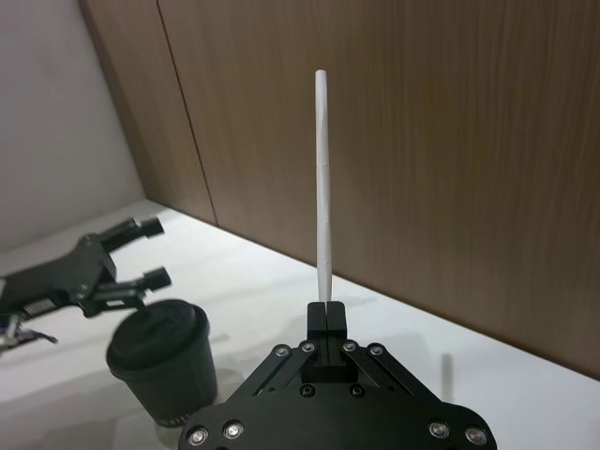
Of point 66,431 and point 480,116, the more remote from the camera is point 66,431.
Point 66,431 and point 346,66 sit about 463 mm from each other.
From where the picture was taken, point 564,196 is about 283 mm away.
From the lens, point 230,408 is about 104 mm away.
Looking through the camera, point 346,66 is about 375 mm away.
